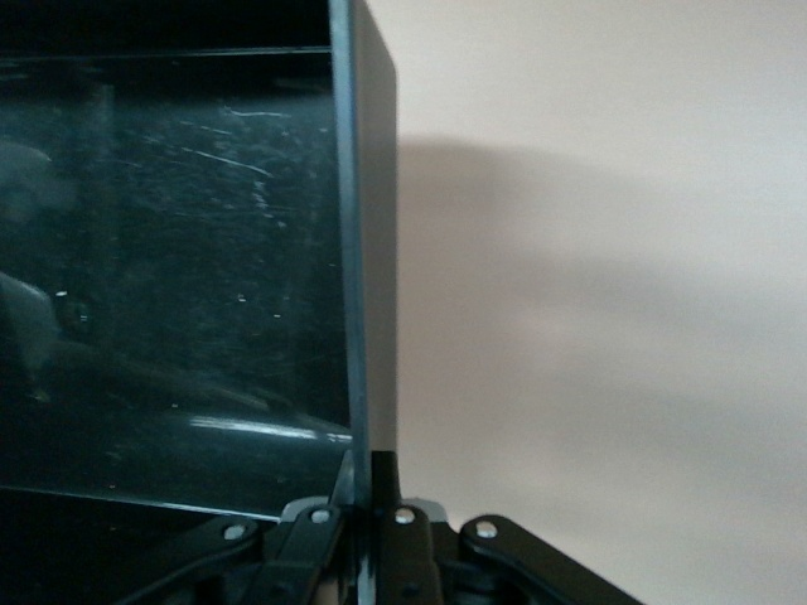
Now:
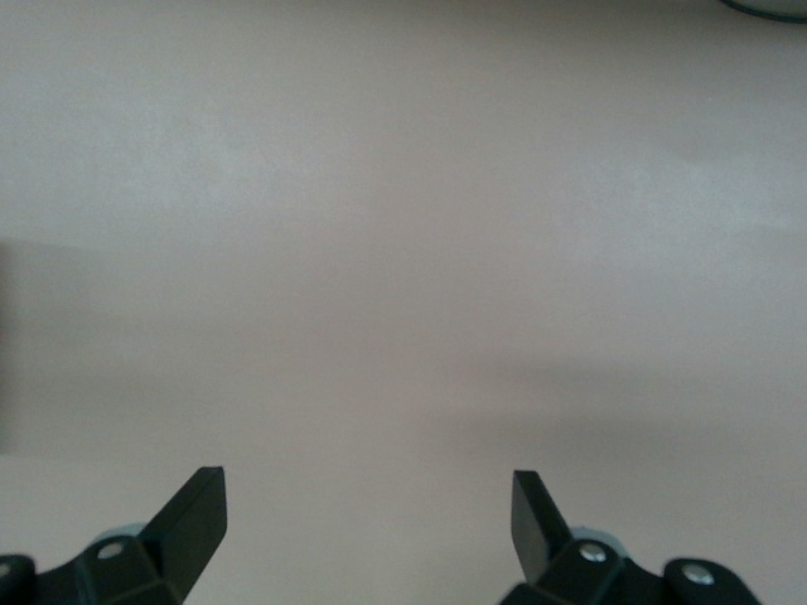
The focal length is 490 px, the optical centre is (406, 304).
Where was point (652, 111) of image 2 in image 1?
out of view
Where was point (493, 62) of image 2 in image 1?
out of view
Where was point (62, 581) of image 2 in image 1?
on the gripper
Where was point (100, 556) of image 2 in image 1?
on the gripper
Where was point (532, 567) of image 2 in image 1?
on the gripper
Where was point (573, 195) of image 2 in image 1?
out of view
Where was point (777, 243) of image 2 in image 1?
out of view
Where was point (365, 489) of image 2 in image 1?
out of view
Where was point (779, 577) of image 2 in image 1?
out of view
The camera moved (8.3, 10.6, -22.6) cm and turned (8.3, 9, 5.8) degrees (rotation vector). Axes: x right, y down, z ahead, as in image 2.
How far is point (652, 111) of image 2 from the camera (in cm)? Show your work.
Match in image 1: out of view, so can't triangulate
Depth by eye ≈ 55.0 cm
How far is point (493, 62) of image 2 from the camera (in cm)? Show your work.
Match in image 1: out of view, so can't triangulate
Depth by eye ≈ 53.8 cm
